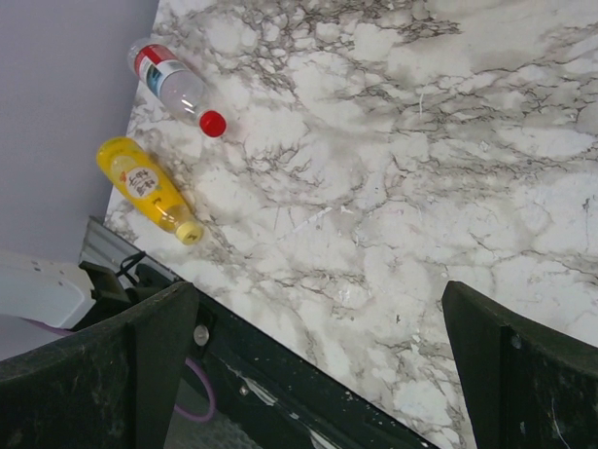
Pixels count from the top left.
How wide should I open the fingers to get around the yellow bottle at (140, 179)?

6.0 cm or so.

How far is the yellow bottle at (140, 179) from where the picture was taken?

The depth is 59.5 cm.

